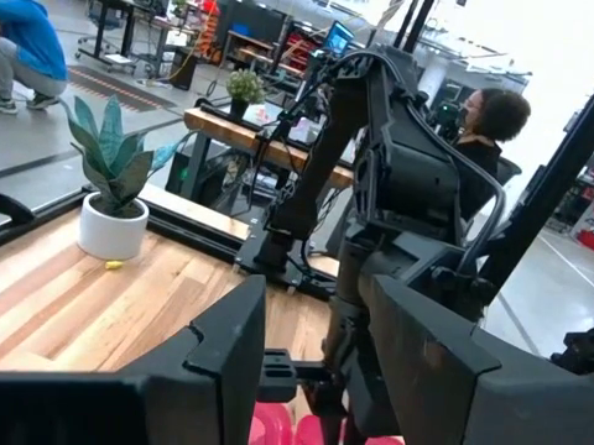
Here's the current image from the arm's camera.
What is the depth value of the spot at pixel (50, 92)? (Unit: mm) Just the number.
3270
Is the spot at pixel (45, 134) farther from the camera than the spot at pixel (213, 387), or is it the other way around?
spot at pixel (45, 134)
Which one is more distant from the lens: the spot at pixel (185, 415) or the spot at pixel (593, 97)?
spot at pixel (593, 97)
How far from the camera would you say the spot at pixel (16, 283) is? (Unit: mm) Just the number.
524
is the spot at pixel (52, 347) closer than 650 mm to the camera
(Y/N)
Y
